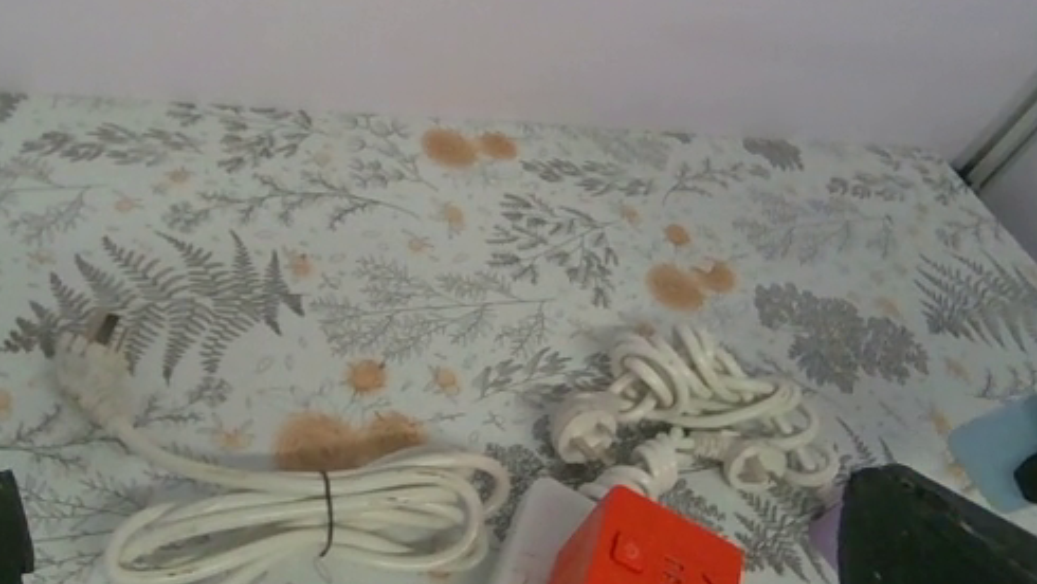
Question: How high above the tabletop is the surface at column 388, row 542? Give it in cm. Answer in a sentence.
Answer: The surface at column 388, row 542 is 1.6 centimeters above the tabletop.

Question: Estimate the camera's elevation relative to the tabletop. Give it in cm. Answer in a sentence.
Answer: The lens's height over the tabletop is 40.1 centimeters.

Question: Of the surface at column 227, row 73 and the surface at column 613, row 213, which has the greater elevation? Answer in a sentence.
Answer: Of the surface at column 227, row 73 and the surface at column 613, row 213, the surface at column 227, row 73 is higher.

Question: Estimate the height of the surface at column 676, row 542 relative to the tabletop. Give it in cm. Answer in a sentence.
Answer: Relative to the tabletop, the height of the surface at column 676, row 542 is 9.0 centimeters.

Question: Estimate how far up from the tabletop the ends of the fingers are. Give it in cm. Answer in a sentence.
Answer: The tool tip's height over the tabletop is 31.5 centimeters.

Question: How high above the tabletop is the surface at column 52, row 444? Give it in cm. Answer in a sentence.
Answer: The surface at column 52, row 444 is 0.0 centimeters above the tabletop.

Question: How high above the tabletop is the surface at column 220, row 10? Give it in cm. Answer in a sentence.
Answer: The surface at column 220, row 10 is 7.6 centimeters above the tabletop.

